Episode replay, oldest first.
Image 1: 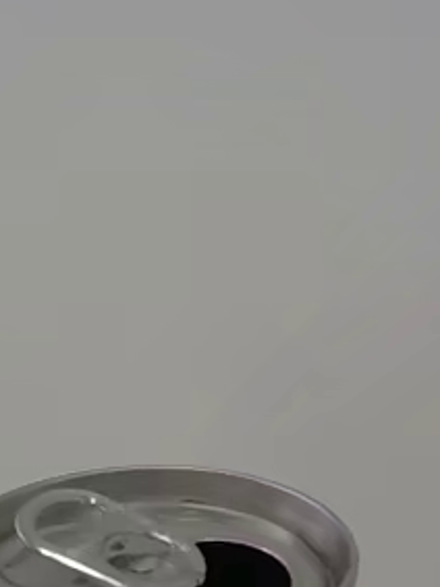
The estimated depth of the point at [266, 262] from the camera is 24 centimetres.
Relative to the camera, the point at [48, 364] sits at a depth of 29 centimetres.
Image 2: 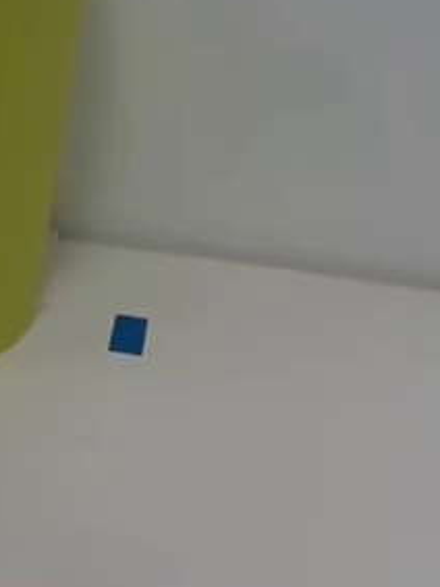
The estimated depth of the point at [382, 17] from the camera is 49 centimetres.
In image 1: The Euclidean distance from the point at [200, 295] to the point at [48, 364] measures 7 centimetres.
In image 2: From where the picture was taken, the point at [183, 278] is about 53 centimetres away.
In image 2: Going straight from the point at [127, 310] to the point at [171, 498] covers 16 centimetres.
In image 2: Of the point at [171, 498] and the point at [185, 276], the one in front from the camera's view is the point at [171, 498].
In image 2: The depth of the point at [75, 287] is 50 centimetres.
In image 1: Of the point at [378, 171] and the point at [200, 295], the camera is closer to the point at [378, 171].
